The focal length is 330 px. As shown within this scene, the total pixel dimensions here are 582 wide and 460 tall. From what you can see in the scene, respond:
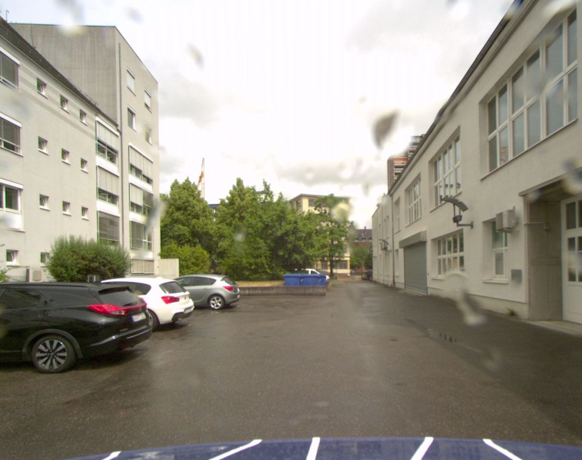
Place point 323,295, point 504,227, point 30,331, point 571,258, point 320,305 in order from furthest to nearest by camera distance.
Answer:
point 323,295 > point 320,305 > point 504,227 > point 571,258 > point 30,331

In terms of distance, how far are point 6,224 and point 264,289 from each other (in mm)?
12535

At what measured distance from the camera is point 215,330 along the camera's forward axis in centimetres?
959

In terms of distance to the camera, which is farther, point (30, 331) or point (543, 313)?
point (543, 313)

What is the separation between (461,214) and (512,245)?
3.06 meters

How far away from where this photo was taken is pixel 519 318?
28.9 feet

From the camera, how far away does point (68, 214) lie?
69.8ft

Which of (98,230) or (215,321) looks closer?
(215,321)

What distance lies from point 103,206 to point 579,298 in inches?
1054

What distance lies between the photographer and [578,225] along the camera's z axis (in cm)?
784

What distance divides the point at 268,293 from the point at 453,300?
9894 mm

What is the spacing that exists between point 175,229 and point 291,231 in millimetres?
19508

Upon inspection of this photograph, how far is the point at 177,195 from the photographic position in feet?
144

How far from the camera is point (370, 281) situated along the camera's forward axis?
44.9 m

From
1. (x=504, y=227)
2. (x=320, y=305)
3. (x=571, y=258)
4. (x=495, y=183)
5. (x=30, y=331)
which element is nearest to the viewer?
(x=30, y=331)

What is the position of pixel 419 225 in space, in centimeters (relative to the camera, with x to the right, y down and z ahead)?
(813, -28, 2040)

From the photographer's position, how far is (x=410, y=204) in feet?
80.4

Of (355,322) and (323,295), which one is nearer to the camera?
(355,322)

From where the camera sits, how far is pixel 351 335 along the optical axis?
8.49m

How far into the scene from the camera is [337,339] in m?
8.03

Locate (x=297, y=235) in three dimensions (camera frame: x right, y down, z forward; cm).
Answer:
(79, 57, 2845)

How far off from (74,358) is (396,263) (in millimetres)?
26685

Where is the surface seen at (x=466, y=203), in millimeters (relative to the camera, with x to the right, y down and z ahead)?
(7002, -1038, 12903)
